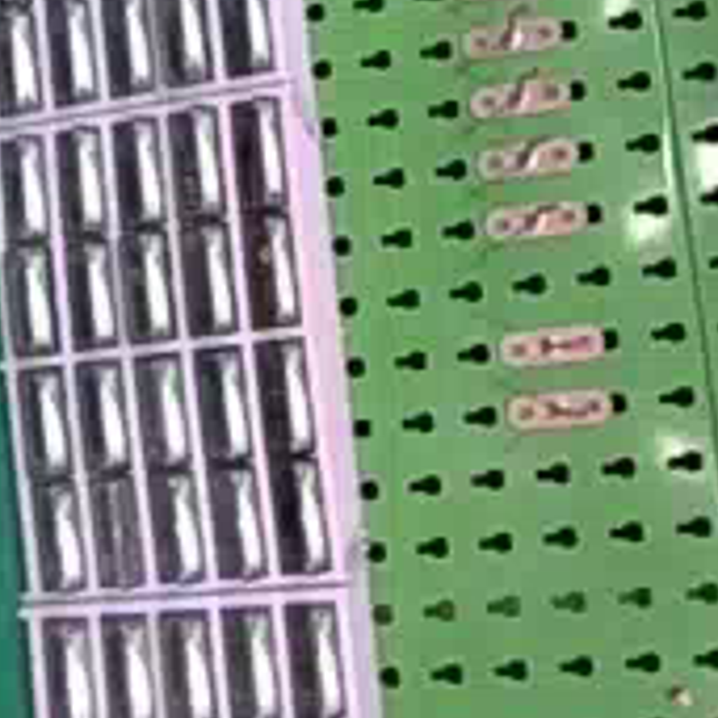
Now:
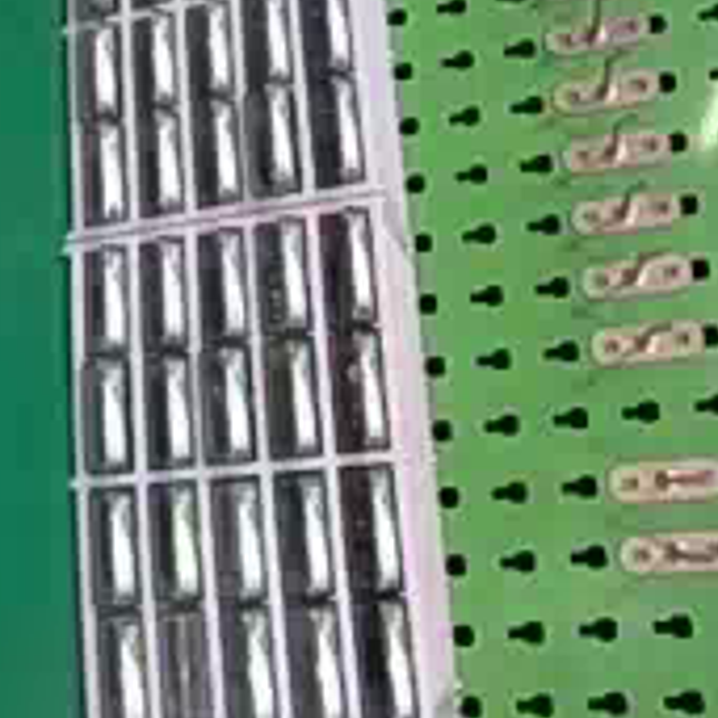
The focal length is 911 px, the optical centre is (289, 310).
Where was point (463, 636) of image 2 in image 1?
[370, 490]
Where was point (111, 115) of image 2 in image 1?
[19, 2]
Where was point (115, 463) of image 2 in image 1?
[41, 345]
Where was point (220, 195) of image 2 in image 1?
[133, 84]
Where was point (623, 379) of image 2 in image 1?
[514, 256]
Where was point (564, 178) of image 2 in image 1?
[463, 64]
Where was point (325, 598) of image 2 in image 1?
[244, 461]
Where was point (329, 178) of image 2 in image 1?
[240, 67]
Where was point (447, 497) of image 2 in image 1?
[353, 367]
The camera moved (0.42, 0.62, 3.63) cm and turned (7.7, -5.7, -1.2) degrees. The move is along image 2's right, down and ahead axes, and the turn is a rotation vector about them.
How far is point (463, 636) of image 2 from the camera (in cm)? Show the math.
Match in image 1: (370, 490)
Lens distortion: small
Corrected for the turn = (370, 490) rotated by (-7.7, 5.7, 1.2) degrees = (462, 628)
Shift in y = 628 - 636 = -8 px, too small to triangulate
Depth ≈ 66.4 cm
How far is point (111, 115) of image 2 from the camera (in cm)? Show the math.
Match in image 1: (19, 2)
Lens distortion: small
Corrected for the turn = (19, 2) rotated by (-7.7, 5.7, 1.2) degrees = (128, 134)
Shift in y = 134 - 115 = 19 px
Pixels from centre = 134 - 310 = -176 px
Depth = (focal length · move down - pixels from centre · move ahead) / shift = (911 · 0.62 - (-176) · 3.63) / 19 = (564.82 - (-638.88)) / 19 = 1203.7 / 19 = 63.4 cm
